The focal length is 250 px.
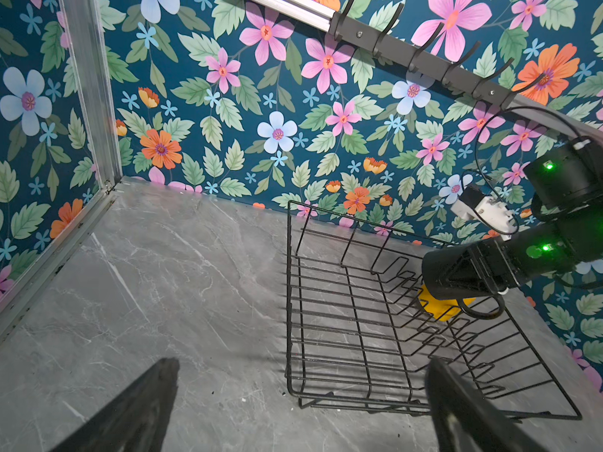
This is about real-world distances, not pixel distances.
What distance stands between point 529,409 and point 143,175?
0.94 meters

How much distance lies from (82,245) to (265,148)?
38.6cm

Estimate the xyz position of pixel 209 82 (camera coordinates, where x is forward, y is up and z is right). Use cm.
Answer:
(50.2, 26.5, -18.3)

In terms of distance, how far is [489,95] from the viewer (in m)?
0.51

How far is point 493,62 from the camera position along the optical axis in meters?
0.50

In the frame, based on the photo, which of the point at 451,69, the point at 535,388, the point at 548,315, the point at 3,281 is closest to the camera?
the point at 3,281

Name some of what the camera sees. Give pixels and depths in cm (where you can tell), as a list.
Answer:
- black wire dish rack (345, 313)
- black mug (459, 269): 37.3 cm

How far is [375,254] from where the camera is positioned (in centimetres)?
66.7

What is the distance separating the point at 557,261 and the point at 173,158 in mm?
697

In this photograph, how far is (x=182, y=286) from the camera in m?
0.44

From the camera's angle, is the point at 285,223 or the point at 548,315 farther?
the point at 548,315

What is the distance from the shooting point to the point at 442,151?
623 mm

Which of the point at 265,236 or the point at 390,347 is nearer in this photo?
the point at 390,347

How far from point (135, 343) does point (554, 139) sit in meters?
0.96

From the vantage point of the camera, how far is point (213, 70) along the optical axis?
49.0 cm

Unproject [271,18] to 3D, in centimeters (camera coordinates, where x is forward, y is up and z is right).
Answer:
(44.7, 34.1, -5.4)

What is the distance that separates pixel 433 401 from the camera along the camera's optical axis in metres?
0.08

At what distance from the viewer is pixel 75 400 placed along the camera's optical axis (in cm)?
29.4
